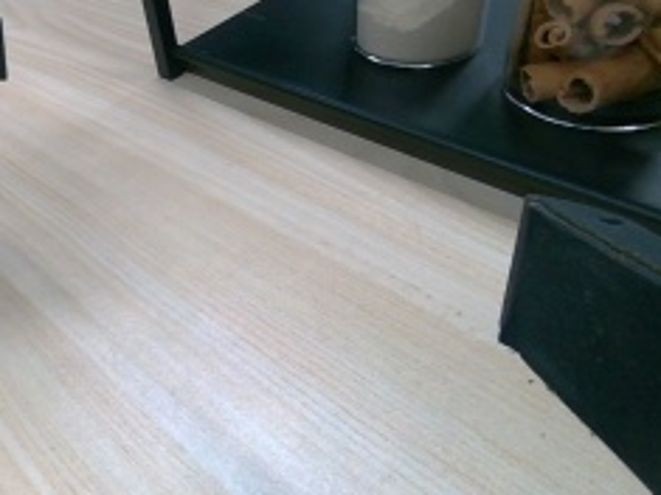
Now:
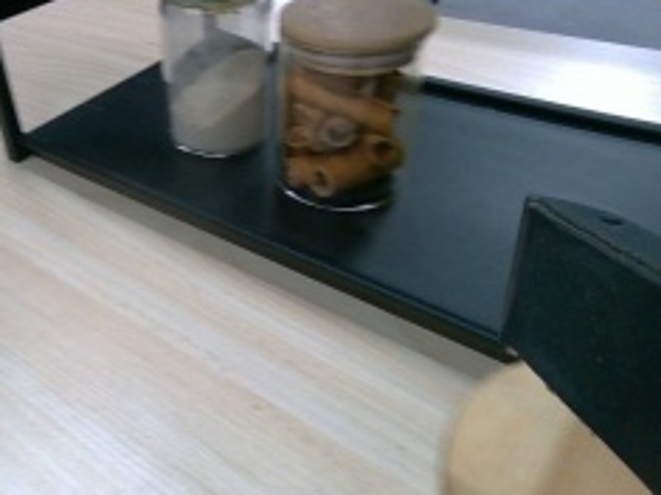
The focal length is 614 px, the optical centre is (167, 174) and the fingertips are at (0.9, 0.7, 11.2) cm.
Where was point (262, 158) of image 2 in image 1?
[478, 70]
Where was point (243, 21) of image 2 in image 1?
out of view
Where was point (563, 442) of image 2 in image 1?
out of view
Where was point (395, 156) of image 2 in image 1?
out of view
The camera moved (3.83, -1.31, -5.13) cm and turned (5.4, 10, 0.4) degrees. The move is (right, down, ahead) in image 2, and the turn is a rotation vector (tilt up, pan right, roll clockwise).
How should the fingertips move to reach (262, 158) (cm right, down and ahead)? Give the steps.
Same point in image 1: (478, 70)
Lens distortion: small
Corrected for the turn = (478, 70) rotated by (-5.4, -10, -0.4) degrees = (350, 132)
Disparity in x = 350 - 262 = 88 px
Pixels from centre = 350 - 167 = 183 px
Depth = (focal length * move right - pixels from centre * move ahead) / disparity = (614 * 3.83 - 183 * (-5.13)) / 88 = (2351.62 - (-938.79)) / 88 = 3290.41 / 88 = 37.4 cm
Right of the camera = (x - centre x) * depth / focal length = (262 - 167) * 37.4 / 614 = 5.8 cm
Down from the camera = (y - centre y) * depth / focal length = (158 - 174) * 37.4 / 614 = -1.0 cm
Offset = (right, down, depth) - fingertips = (5.8, -1.0, 37.4) - (0.9, 0.7, 11.2) = (4.9, -1.7, 26.2) cm
If I closed now, would that point be between the fingertips? no
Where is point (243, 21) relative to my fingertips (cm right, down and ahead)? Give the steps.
Same point in image 1: out of view, so can't triangulate
Estimated depth: about 33.6 cm
Right of the camera = (x - centre x) * depth / focal length = (243 - 167) * 33.6 / 614 = 4.2 cm
Down from the camera = (y - centre y) * depth / focal length = (21 - 174) * 33.6 / 614 = -8.4 cm
Offset = (right, down, depth) - fingertips = (4.2, -8.4, 33.6) - (0.9, 0.7, 11.2) = (3.3, -9.1, 22.4) cm
If I closed now, would that point be between the fingertips? no
